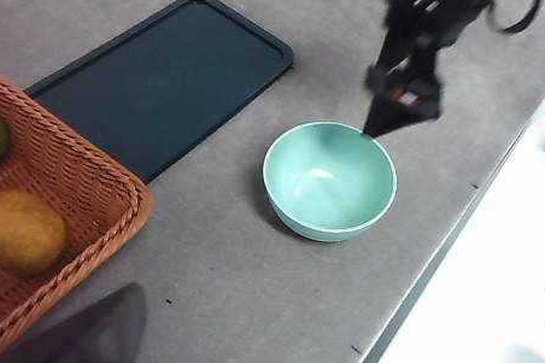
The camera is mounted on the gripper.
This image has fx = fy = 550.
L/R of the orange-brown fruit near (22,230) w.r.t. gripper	left
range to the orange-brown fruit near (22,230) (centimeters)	40.8
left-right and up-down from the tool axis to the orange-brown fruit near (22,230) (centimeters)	24.4 to the left, 11.8 down
